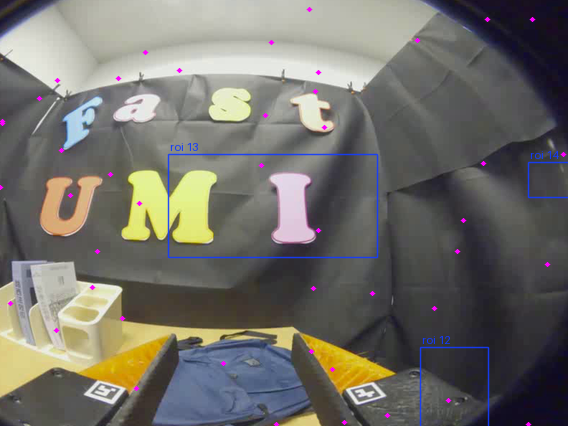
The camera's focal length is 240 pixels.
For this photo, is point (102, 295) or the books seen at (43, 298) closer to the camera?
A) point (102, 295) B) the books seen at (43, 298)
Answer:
B) the books seen at (43, 298)
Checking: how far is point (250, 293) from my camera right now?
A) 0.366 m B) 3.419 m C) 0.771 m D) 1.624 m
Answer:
C) 0.771 m
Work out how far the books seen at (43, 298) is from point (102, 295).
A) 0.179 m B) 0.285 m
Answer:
A) 0.179 m
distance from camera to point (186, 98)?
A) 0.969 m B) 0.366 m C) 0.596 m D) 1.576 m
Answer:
A) 0.969 m
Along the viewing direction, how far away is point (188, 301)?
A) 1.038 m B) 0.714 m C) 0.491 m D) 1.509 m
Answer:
B) 0.714 m
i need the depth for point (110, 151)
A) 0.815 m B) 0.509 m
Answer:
A) 0.815 m
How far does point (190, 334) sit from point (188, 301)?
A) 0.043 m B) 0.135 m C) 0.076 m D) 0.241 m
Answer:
B) 0.135 m
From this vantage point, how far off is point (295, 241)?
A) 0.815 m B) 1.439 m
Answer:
A) 0.815 m
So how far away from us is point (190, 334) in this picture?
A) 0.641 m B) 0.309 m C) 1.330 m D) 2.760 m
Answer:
A) 0.641 m
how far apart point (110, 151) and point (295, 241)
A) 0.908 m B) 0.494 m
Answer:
A) 0.908 m
